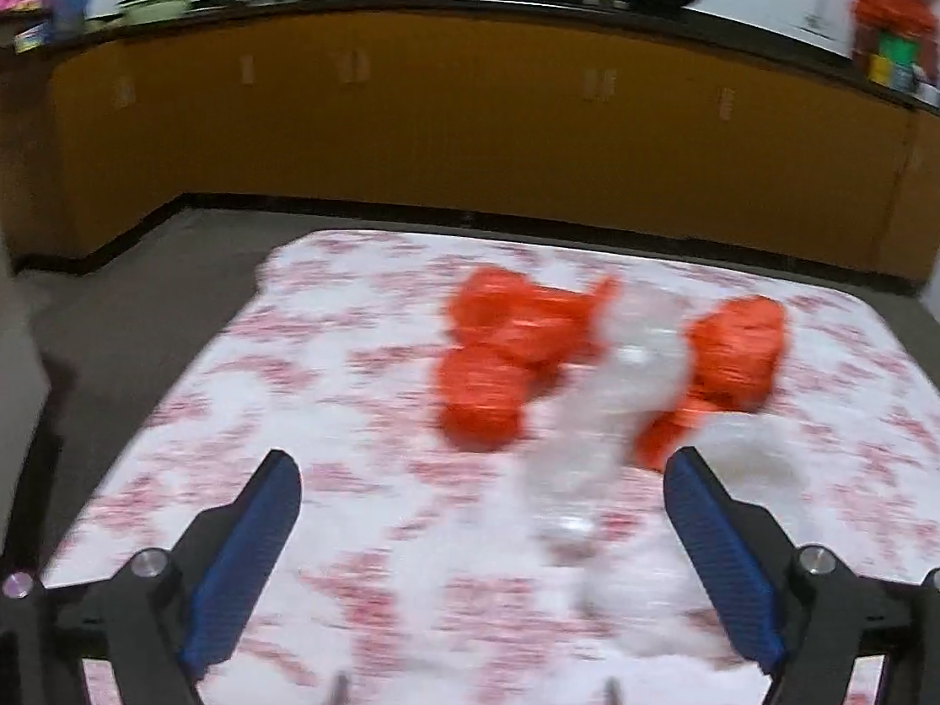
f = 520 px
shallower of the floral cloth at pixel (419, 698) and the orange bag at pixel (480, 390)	The floral cloth.
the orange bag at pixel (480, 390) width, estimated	4.2 cm.
